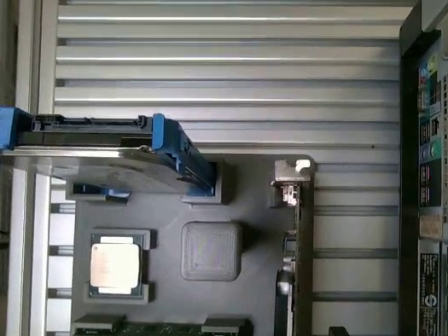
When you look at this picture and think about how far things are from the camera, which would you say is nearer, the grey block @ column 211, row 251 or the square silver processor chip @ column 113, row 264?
Of the square silver processor chip @ column 113, row 264 and the grey block @ column 211, row 251, the one nearer the lens is the grey block.
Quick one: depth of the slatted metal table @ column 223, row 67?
The slatted metal table @ column 223, row 67 has a depth from the camera of 32.0 centimeters.
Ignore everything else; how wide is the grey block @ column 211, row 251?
The grey block @ column 211, row 251 is approximately 3.0 centimeters in width.
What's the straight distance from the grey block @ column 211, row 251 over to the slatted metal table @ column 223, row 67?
Between the grey block @ column 211, row 251 and the slatted metal table @ column 223, row 67, the distance is 22.1 centimeters.
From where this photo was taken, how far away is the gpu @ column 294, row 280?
The scene depth at the gpu @ column 294, row 280 is 22.9 centimeters.
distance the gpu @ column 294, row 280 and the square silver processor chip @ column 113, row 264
The distance from the gpu @ column 294, row 280 to the square silver processor chip @ column 113, row 264 is 16.3 centimeters.
